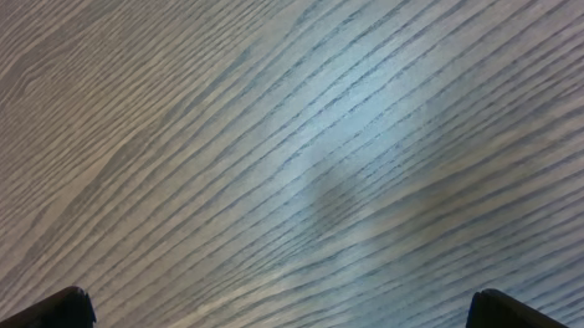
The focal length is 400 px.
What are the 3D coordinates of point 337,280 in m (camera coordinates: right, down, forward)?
(0.027, 0.069, 0.240)

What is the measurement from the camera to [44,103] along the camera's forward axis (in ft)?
0.937

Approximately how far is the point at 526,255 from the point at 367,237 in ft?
0.269

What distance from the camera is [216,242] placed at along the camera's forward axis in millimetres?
258

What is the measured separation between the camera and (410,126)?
0.223 meters

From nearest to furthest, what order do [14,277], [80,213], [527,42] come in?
[527,42], [80,213], [14,277]

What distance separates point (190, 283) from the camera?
26.5 cm

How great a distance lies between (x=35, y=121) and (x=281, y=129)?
18.8 centimetres

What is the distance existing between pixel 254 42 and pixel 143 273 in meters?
0.171

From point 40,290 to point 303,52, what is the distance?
26.2cm

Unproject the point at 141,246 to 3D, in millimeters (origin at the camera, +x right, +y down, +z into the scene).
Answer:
(-103, 57, 273)

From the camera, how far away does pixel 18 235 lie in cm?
30.0

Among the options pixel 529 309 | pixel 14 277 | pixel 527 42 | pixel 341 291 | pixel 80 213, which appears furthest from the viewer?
pixel 14 277

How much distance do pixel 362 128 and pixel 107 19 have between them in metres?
0.186

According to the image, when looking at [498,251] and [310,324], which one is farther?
[310,324]

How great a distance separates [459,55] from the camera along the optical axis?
21.5cm

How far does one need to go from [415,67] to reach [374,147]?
0.048 meters

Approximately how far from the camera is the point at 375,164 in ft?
0.753

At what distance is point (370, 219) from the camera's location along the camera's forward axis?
0.232m

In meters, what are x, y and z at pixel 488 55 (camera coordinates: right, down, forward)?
(0.102, -0.056, 0.211)

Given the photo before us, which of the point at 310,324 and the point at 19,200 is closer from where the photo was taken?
the point at 310,324

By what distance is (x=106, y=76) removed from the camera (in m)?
0.271

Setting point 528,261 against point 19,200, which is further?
point 19,200
